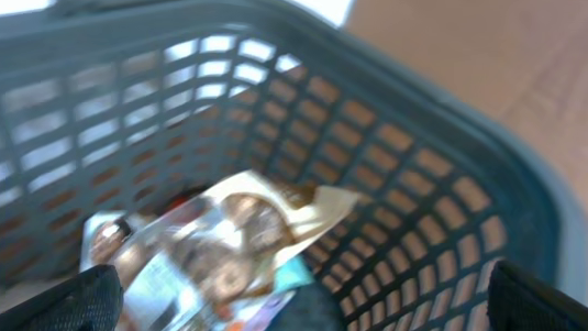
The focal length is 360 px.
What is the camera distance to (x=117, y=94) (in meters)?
0.248

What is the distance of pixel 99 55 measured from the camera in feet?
0.723

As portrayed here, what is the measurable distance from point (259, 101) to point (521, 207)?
0.218m

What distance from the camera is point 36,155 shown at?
0.746 feet

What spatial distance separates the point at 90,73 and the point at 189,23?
0.081 metres

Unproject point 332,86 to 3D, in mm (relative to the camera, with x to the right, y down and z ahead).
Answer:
(31, -64, 286)

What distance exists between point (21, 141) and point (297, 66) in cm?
20.0

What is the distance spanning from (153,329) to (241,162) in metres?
0.185

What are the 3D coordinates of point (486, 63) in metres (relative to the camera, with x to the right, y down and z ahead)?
(0.384, -0.204, 0.710)

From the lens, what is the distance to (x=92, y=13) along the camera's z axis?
0.686 ft

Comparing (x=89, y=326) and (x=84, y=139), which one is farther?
(x=84, y=139)

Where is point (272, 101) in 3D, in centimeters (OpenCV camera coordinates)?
(-2.0, -5.8, 32.1)

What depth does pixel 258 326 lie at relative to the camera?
0.283 metres

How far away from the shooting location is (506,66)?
69.6 centimetres

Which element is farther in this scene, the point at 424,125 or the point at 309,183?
the point at 309,183

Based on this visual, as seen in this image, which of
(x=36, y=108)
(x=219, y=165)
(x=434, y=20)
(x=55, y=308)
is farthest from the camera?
(x=434, y=20)

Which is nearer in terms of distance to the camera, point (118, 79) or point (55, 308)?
point (55, 308)

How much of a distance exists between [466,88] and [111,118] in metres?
0.713

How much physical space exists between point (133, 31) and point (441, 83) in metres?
0.697

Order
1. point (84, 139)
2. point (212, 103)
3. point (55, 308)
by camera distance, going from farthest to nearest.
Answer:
point (212, 103)
point (84, 139)
point (55, 308)

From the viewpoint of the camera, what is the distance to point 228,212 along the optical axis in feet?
0.889

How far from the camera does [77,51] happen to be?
0.680 feet

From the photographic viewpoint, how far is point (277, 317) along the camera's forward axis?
0.356 meters
